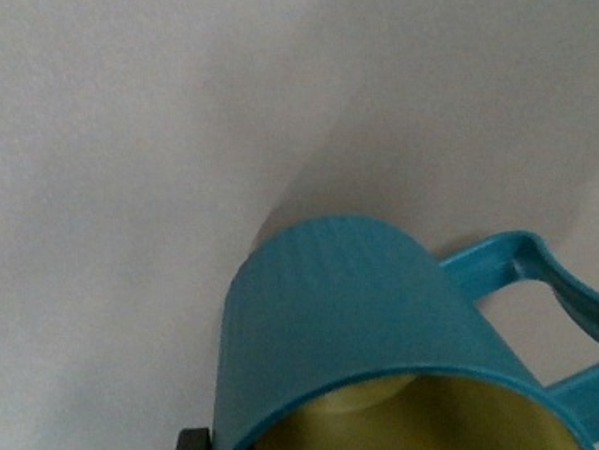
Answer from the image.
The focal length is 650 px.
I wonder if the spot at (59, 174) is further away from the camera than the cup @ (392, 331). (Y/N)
Y
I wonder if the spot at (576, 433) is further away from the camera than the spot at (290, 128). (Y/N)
N
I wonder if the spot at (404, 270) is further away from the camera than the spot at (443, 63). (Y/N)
N
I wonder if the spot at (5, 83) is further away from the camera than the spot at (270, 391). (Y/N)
Y
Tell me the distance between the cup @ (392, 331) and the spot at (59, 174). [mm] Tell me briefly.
Straight line: 127 mm.
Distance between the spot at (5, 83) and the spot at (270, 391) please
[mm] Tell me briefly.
132 mm
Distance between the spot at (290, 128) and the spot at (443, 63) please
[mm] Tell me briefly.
Around 52 mm.
